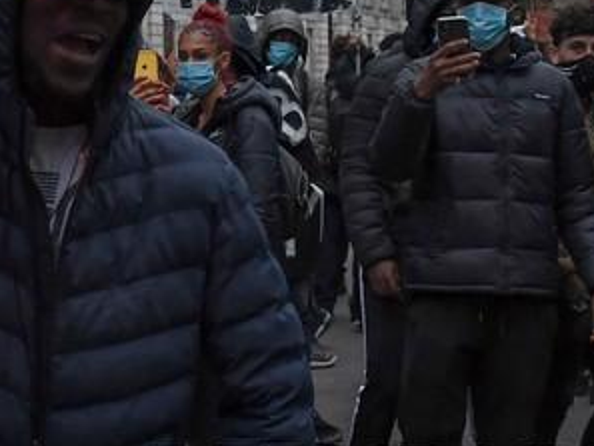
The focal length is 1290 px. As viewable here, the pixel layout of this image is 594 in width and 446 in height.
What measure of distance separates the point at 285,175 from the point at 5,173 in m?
3.45

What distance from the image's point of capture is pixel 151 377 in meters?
2.29

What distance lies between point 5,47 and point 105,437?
27.1 inches

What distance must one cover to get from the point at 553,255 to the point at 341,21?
68.9 m

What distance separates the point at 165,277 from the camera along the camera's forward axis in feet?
7.56

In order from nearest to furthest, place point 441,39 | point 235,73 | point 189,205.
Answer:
point 189,205
point 441,39
point 235,73

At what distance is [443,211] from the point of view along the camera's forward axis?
4613mm

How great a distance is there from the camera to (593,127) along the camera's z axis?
6387mm

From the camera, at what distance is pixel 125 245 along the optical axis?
2.26m

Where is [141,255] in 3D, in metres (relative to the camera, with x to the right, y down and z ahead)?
(-0.27, 0.06, 2.27)

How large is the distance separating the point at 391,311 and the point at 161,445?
293 cm

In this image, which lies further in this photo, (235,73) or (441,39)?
(235,73)

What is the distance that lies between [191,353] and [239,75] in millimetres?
3392

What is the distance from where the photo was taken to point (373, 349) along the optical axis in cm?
529

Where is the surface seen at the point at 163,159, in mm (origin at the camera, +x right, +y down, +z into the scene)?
(-244, -116, 2344)

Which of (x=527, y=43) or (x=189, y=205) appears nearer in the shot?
(x=189, y=205)

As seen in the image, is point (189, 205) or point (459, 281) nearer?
point (189, 205)

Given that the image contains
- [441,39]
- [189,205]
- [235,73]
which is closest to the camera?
[189,205]

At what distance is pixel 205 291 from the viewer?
7.85ft

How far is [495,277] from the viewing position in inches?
179

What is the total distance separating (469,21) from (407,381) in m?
1.29

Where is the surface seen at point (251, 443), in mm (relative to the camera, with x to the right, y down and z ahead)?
(-88, 404, 2434)

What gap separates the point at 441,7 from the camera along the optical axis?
4.79 m
